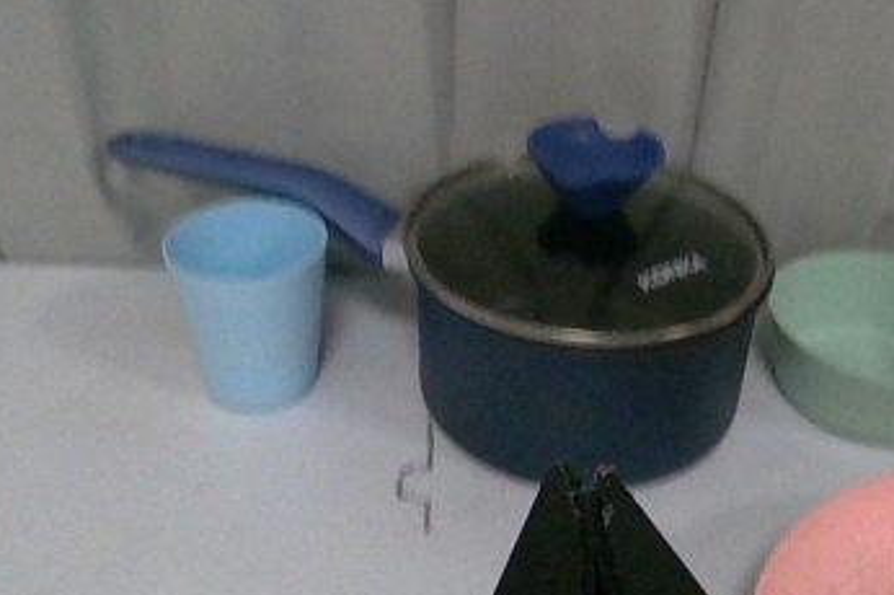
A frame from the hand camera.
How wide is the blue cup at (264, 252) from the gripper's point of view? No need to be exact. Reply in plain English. Side to side, the width of the blue cup at (264, 252) is about 6 cm.
